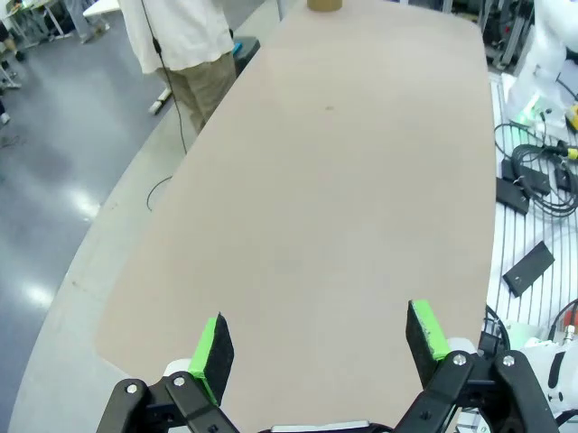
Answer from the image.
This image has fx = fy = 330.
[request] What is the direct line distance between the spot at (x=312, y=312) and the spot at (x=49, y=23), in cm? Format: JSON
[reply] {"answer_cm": 495.8}
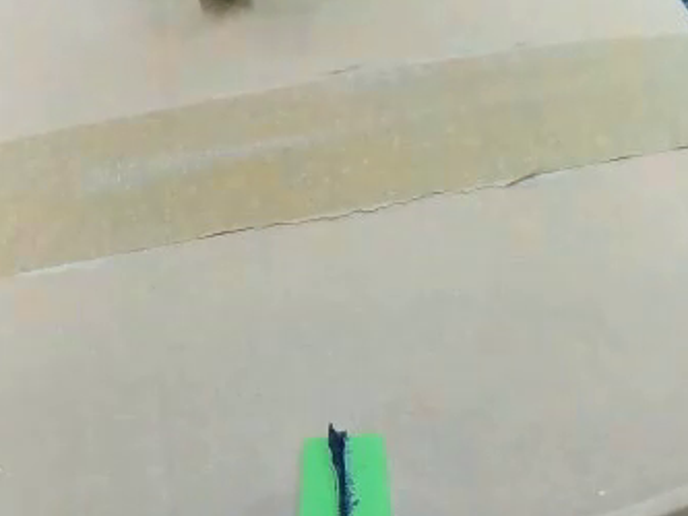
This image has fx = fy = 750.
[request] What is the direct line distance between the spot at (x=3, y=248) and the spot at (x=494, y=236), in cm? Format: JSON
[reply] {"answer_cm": 13.0}
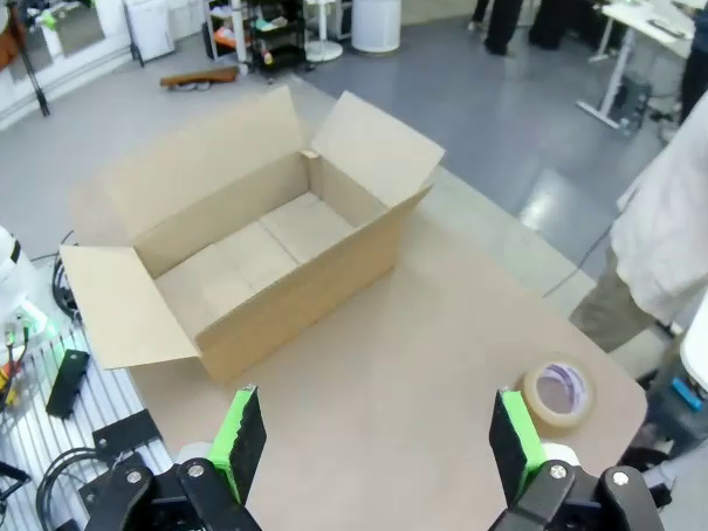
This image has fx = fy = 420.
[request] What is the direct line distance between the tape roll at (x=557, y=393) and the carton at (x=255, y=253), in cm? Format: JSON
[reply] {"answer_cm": 54.5}
